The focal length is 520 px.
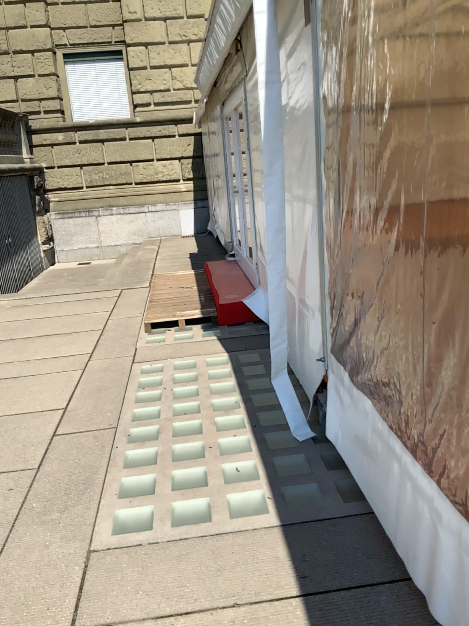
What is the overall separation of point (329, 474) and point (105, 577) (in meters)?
1.17

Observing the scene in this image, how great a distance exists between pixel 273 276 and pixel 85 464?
58.7 inches

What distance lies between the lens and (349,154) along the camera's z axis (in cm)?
253

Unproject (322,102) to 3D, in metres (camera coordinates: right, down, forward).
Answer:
(0.44, -1.01, 2.58)

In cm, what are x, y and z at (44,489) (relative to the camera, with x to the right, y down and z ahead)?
(-99, 95, 269)

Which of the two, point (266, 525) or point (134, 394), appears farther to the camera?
point (134, 394)

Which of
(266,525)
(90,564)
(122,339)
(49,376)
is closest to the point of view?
(90,564)

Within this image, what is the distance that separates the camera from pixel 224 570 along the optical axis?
6.77 feet

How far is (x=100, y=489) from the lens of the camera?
104 inches

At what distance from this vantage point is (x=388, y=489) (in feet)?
6.27

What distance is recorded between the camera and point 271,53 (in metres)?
2.67

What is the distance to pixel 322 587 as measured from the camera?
194 centimetres

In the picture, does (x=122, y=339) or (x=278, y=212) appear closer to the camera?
(x=278, y=212)

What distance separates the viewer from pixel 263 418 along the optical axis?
3.21m

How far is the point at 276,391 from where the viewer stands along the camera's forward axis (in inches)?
122

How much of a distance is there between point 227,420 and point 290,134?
5.85 feet

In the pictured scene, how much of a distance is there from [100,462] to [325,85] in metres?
2.32

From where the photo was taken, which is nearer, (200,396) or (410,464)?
(410,464)

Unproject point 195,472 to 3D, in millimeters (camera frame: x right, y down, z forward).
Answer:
(-201, 878, 2740)

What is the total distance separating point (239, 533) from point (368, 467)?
63 cm

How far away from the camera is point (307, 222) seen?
283cm

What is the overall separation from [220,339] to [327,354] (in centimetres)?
201

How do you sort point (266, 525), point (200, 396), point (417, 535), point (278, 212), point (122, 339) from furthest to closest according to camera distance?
point (122, 339) → point (200, 396) → point (278, 212) → point (266, 525) → point (417, 535)
